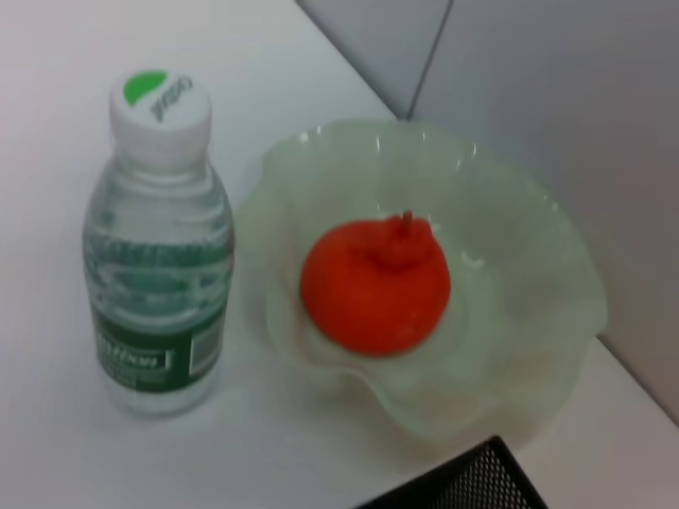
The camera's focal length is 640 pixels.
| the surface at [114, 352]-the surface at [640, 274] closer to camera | surface at [114, 352] |
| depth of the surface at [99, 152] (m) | 0.43 |
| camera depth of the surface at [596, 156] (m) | 0.39 |
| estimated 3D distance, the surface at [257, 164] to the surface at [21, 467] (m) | 0.24 |
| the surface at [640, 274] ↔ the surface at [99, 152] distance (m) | 0.35 |
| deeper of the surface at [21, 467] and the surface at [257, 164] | surface at [257, 164] |
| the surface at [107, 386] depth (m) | 0.32 |
